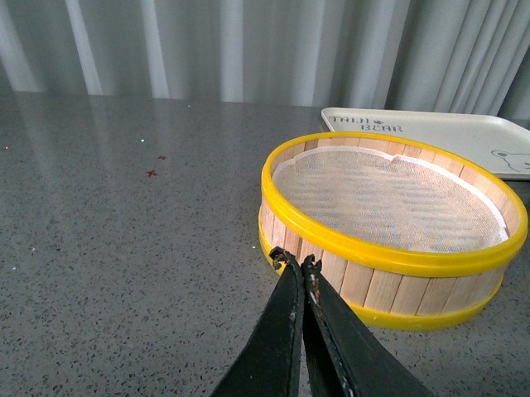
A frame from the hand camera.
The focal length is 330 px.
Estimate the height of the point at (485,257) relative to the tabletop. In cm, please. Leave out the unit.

6.3

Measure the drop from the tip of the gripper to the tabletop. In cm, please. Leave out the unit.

12.3

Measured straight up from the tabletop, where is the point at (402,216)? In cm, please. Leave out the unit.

2.9

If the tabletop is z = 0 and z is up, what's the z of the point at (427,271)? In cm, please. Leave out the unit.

5.6

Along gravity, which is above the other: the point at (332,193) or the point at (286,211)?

point at (286,211)

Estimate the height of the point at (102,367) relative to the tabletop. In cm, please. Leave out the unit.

0.0

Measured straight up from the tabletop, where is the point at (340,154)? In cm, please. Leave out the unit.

4.5

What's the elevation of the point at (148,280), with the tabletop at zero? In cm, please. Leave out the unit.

0.0

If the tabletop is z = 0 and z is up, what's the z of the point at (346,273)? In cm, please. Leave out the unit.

4.0

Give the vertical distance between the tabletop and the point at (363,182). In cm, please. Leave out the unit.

3.0

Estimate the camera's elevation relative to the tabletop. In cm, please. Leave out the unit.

19.4

